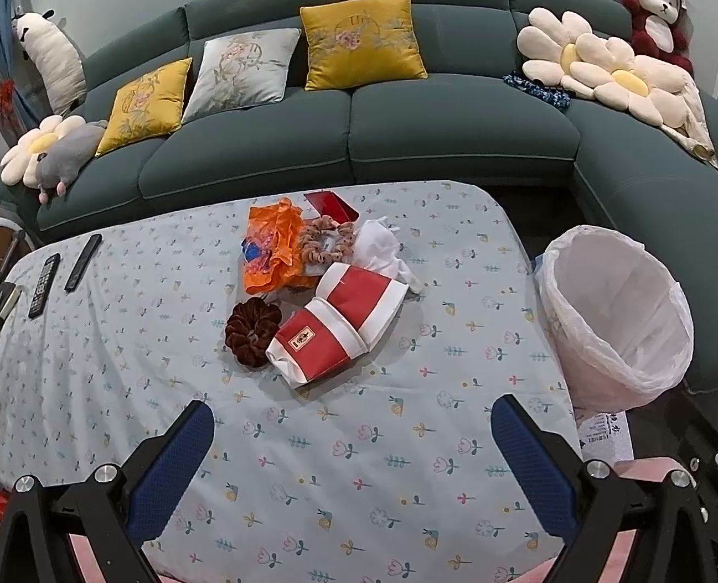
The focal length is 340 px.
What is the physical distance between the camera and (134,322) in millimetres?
429

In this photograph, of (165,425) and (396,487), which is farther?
(165,425)

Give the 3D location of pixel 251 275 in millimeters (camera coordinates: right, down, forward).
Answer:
(-130, -20, 399)

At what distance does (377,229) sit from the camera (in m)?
0.41

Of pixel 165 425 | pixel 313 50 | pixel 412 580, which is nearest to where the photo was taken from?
pixel 412 580

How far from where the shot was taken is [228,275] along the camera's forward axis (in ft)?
1.53

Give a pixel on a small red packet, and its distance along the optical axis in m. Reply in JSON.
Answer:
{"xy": [331, 206], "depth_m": 0.465}

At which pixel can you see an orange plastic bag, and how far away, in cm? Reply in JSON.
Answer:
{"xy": [270, 251], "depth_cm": 41.7}

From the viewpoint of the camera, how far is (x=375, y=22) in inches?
36.73

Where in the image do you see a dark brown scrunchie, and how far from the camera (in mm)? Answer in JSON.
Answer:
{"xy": [250, 330], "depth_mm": 386}

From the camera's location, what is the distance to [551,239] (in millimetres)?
1042

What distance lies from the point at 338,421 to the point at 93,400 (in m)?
0.35

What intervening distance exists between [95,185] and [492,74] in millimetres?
1581

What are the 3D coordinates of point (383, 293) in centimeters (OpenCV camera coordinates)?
(2.6, 0.2, 36.9)

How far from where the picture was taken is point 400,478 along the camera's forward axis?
0.911 feet

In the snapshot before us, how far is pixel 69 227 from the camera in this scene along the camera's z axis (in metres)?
0.97

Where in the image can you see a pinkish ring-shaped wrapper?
(325,239)

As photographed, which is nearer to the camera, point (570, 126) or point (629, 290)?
point (629, 290)

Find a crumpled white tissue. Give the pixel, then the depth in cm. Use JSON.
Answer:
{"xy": [382, 251], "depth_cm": 40.4}

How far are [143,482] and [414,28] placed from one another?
146.4 centimetres

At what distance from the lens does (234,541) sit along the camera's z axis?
24.4 centimetres

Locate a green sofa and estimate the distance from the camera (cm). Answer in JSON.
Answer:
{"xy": [404, 123], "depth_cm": 84.4}

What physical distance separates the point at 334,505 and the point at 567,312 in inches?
12.26
